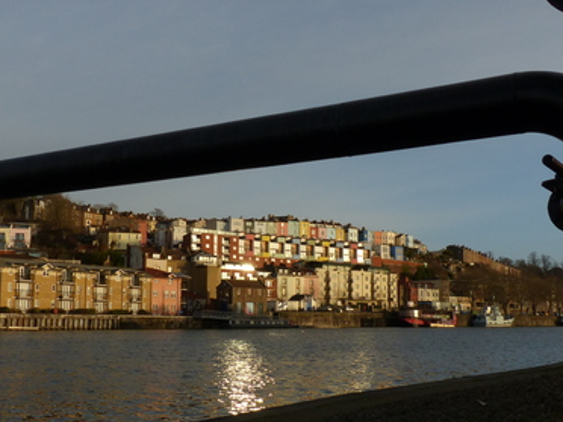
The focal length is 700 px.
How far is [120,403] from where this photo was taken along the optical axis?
68.2 ft

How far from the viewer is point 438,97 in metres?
4.45

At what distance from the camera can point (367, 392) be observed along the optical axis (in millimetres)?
16739

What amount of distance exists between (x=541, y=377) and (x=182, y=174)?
1059 cm

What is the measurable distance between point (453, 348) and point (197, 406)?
151 feet

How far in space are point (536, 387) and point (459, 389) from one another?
13.6 ft

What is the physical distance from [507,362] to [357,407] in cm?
3534

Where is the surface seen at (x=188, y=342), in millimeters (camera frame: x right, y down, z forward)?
(-8986, 12712, 66479)

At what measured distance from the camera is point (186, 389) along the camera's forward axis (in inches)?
988

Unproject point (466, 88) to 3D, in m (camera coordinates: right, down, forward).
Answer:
(1.13, -0.75, 4.37)

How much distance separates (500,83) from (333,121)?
44.0 inches

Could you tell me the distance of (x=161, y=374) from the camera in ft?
103

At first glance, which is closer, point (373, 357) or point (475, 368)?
point (475, 368)

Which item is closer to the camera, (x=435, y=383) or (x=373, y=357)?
(x=435, y=383)

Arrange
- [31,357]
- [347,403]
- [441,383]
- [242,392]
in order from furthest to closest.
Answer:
[31,357] → [242,392] → [441,383] → [347,403]

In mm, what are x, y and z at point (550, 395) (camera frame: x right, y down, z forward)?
(3335, 2302, 8739)

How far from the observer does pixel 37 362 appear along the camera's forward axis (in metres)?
37.7

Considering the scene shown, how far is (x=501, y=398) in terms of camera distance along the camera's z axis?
985cm

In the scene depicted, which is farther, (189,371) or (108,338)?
(108,338)

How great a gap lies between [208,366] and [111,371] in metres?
5.98

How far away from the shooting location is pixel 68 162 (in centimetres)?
624

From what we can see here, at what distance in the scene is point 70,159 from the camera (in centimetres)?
625

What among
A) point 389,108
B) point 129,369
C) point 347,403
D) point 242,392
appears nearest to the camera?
point 389,108
